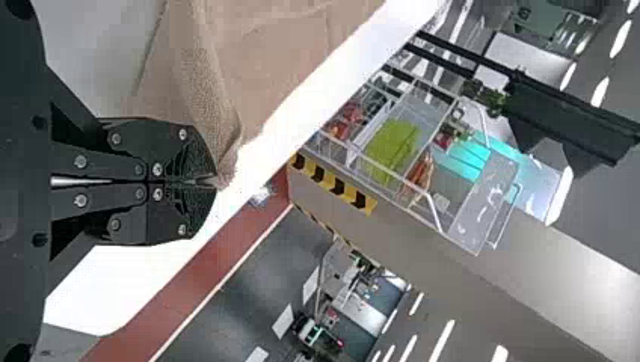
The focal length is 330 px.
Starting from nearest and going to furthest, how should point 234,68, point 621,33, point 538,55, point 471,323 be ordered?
point 234,68 < point 471,323 < point 621,33 < point 538,55

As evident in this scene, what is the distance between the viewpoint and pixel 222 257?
108.51 inches

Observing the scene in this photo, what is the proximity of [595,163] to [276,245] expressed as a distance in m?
2.901

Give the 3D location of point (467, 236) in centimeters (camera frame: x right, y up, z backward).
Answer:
(77.8, -30.9, -178.7)

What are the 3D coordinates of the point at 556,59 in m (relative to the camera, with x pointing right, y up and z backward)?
(6.857, 3.568, -9.626)

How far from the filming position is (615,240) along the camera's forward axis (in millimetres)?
3108

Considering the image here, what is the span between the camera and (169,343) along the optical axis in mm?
2643

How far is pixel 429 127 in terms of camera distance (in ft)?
6.680

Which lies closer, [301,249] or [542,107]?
[542,107]

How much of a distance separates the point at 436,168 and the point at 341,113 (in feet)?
3.537

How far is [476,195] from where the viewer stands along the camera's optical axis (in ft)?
6.223

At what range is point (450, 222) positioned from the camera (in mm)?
2299

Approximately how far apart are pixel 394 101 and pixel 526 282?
4.876ft

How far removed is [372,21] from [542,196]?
8.350 feet

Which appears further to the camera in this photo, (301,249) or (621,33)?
(621,33)

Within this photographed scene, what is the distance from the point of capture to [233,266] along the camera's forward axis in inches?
116.49

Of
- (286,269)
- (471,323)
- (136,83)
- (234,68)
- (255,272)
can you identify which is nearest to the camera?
(136,83)

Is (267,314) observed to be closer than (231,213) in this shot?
No

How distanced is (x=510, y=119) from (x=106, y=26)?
2348 mm

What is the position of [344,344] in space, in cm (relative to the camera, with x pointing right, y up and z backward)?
(78.6, -653.2, -1290.2)

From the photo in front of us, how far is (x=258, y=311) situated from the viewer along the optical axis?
458.5 centimetres

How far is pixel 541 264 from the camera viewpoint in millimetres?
2181

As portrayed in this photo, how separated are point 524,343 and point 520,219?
2.927ft
